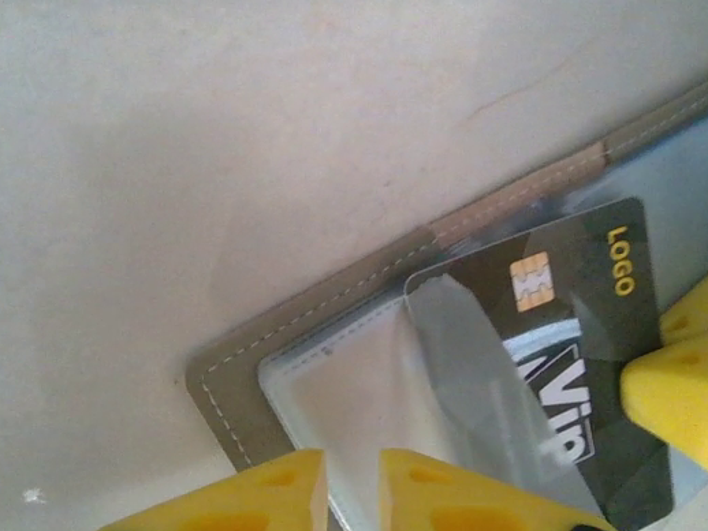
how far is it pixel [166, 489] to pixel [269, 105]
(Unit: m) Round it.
Roughly 0.08 metres in a straight line.
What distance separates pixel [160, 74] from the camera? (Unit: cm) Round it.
I'd estimate 9 centimetres.
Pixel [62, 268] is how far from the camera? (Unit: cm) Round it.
The camera is 9 centimetres from pixel [62, 268].
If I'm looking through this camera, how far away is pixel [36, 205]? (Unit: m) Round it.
Close to 0.09 metres.
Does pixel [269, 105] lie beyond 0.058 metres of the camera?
Yes.
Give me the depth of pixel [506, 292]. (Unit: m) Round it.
Maybe 0.11 metres.
